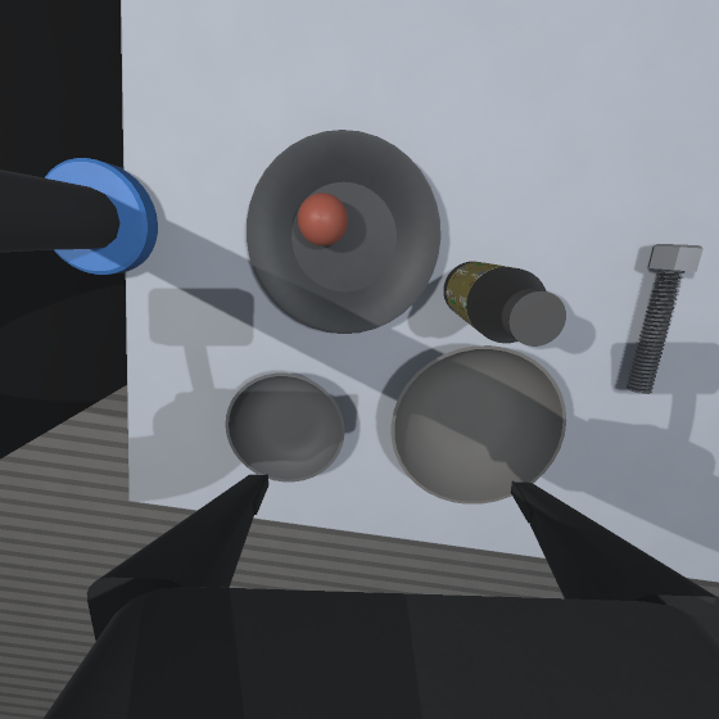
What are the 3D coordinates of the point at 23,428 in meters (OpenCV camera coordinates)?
(-0.421, 0.086, 0.502)

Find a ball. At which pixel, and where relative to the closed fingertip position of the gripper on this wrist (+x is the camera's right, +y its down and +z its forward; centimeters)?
[322, 218], offset (-3.8, -15.1, 14.8)

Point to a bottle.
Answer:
[505,303]

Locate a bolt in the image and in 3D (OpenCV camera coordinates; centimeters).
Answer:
(660, 310), at (25.0, -4.1, 33.3)

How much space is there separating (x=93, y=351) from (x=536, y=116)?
2.129ft

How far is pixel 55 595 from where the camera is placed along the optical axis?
1.301 metres

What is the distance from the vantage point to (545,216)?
335mm

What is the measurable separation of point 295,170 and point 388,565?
1.222m

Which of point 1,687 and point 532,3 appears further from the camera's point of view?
point 1,687

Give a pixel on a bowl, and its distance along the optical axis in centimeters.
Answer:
[478, 424], 38.5 centimeters

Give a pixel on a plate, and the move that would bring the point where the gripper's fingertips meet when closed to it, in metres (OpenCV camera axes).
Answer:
(372, 242), offset (0.000, -0.146, 0.190)

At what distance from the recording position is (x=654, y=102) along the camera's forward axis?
12.23 inches

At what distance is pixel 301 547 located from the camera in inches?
48.38

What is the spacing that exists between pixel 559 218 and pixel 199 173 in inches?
11.88

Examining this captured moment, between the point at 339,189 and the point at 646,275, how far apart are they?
0.274m

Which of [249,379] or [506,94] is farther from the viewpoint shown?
[249,379]

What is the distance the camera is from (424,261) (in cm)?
33.3

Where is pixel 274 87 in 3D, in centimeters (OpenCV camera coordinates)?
(-6.7, -21.2, 31.3)

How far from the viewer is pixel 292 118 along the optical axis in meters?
0.319

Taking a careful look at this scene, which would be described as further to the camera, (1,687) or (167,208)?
(1,687)

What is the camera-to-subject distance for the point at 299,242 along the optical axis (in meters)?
0.341

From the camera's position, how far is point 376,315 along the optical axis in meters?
0.346
